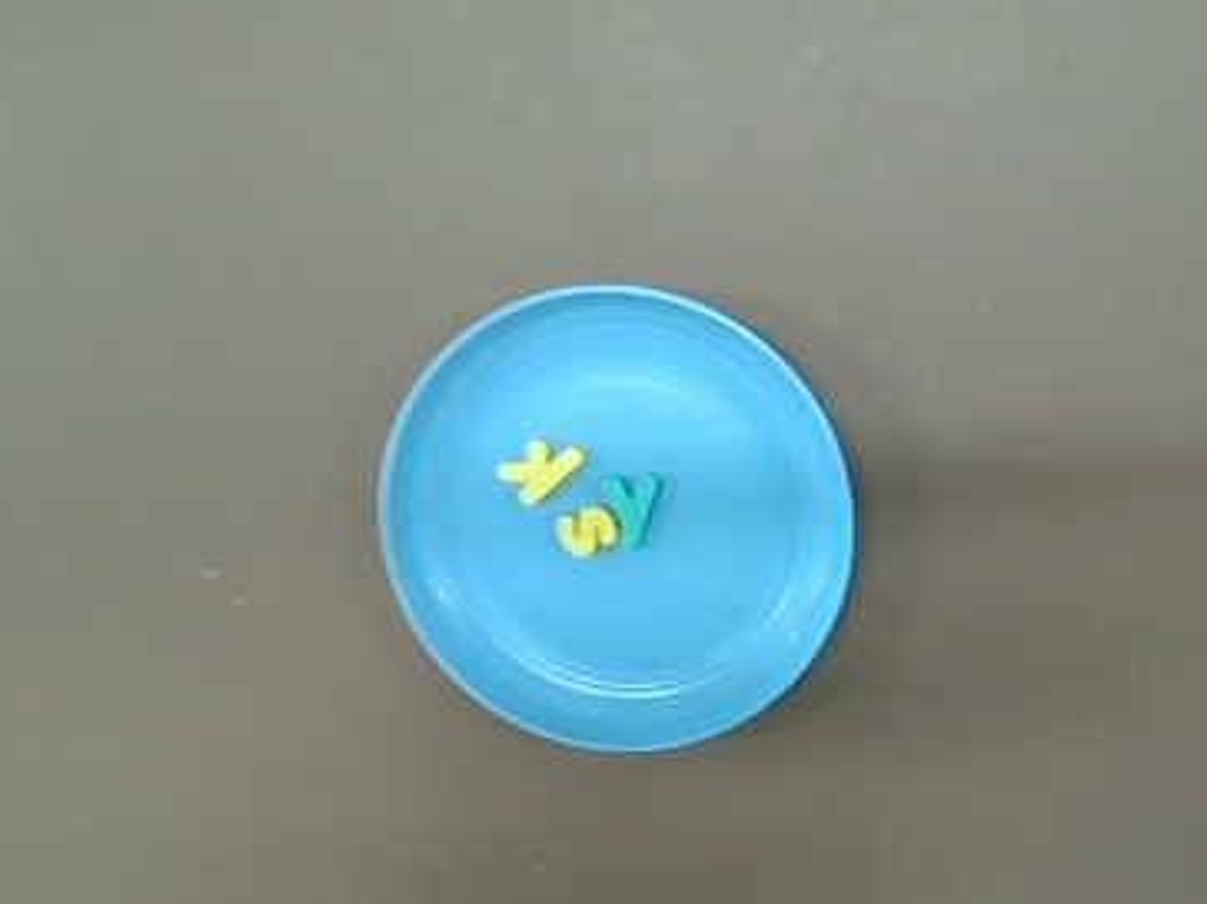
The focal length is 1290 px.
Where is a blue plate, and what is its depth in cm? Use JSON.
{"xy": [709, 496], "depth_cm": 54.5}
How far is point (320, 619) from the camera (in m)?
0.58
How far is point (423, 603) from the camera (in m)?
0.55
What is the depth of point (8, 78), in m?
0.53
